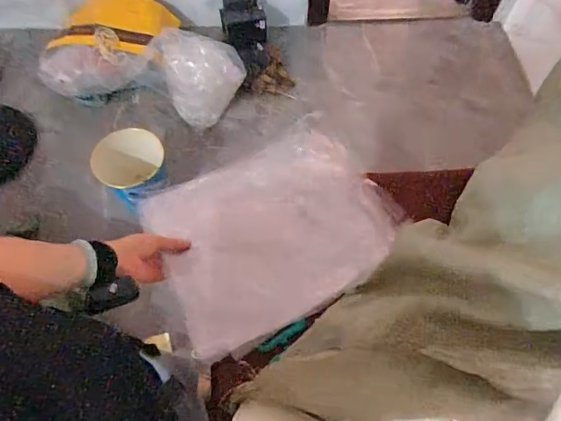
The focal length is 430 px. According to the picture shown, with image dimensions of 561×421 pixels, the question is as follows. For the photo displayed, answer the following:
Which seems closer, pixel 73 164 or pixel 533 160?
pixel 533 160

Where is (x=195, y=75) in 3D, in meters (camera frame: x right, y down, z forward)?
(-0.323, -0.513, 1.626)

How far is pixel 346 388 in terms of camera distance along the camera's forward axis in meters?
0.554

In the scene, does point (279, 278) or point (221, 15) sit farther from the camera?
point (221, 15)

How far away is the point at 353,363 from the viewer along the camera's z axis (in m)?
0.574

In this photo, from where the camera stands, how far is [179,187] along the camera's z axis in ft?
2.513

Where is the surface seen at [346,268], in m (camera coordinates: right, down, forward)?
(0.109, 0.095, 0.701)

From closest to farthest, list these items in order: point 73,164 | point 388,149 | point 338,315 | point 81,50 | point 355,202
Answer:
point 338,315, point 355,202, point 81,50, point 73,164, point 388,149

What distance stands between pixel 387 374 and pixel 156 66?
1500mm

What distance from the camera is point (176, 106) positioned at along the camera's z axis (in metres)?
1.792

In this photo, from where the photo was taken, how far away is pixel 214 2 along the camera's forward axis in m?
1.939

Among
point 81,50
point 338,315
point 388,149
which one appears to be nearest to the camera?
point 338,315

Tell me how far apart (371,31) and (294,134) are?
2.400 ft

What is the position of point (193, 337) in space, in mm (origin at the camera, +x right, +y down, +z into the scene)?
(-131, 190, 645)

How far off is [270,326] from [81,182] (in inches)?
63.60

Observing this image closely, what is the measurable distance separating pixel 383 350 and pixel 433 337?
69 mm

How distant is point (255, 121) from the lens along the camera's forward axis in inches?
74.59

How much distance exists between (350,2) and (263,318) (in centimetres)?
209.3

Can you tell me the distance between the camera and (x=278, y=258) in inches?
28.73

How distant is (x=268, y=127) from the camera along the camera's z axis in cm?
188.2

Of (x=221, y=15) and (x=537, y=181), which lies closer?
(x=537, y=181)

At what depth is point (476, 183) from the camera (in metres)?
0.648

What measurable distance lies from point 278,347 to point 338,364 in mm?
104
